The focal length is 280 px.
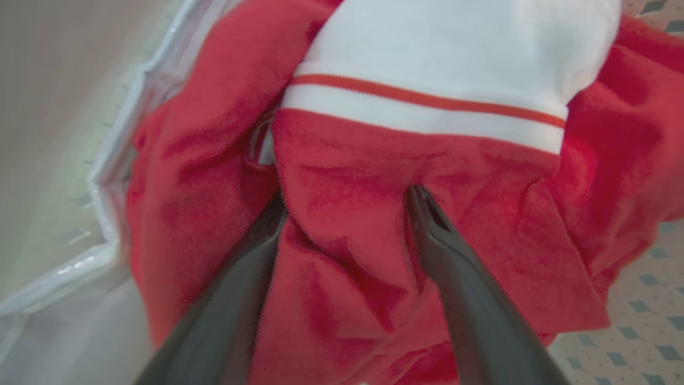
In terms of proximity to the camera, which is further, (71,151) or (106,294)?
(106,294)

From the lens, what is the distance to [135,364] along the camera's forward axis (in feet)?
0.43

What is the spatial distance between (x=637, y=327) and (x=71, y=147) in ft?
0.75

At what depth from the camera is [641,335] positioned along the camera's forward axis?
99 millimetres

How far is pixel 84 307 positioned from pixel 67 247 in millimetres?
28

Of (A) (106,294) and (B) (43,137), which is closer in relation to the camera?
(B) (43,137)

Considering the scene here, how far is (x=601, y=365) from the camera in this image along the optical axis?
0.349 feet

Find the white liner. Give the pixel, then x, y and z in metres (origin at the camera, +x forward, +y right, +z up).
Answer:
[104,220], at (0.112, -0.098, -0.012)

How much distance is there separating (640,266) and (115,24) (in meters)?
0.23

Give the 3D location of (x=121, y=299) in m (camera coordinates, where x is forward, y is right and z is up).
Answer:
(0.127, -0.104, -0.050)

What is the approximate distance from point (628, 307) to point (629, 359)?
0.02m

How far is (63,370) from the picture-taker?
4.09 inches

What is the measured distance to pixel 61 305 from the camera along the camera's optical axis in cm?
10.6

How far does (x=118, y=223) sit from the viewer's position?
0.370ft

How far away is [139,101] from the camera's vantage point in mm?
118

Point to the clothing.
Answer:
(345, 302)

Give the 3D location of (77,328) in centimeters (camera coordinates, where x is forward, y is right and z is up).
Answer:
(11.1, -11.1, -5.7)

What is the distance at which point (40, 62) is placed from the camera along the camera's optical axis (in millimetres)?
87
